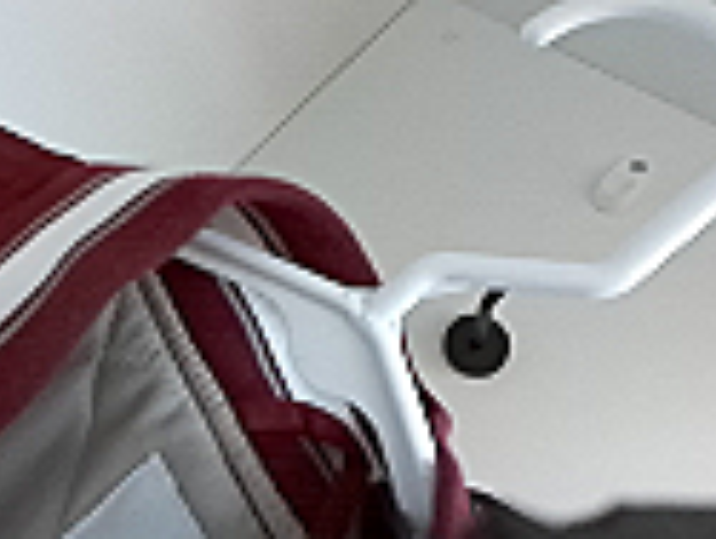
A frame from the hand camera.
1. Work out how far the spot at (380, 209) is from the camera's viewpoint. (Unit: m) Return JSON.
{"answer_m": 0.417}
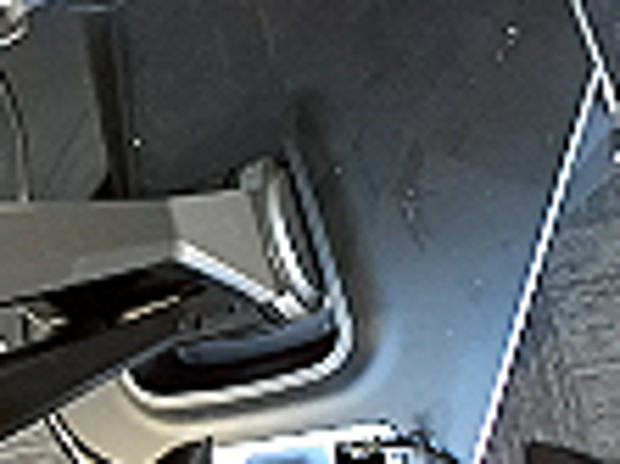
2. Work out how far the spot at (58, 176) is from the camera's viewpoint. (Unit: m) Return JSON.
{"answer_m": 0.494}
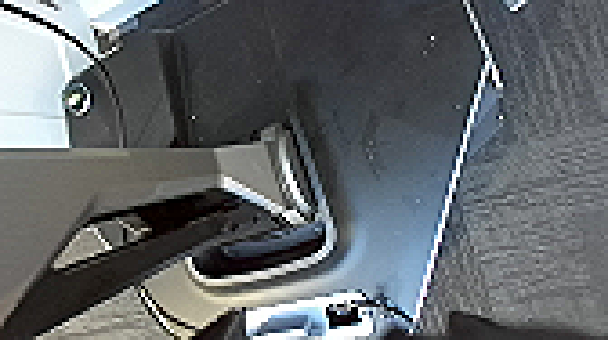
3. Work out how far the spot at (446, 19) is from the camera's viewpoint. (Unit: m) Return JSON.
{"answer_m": 0.372}
